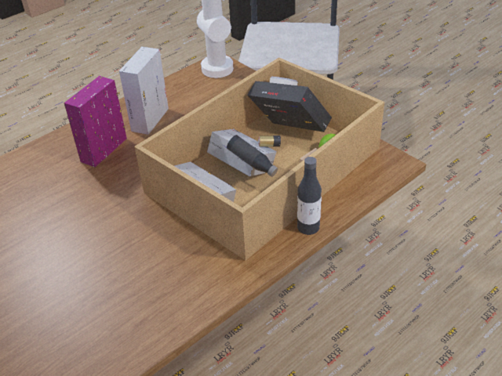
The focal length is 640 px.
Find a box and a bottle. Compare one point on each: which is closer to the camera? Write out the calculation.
Box: pixel (290, 106), depth ≈ 186.7 cm
Bottle: pixel (309, 199), depth ≈ 160.5 cm
Comparison: 160.5 < 186.7
Closer: bottle
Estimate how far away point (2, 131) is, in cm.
330.1
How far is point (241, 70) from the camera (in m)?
2.318
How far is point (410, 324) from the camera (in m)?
2.312
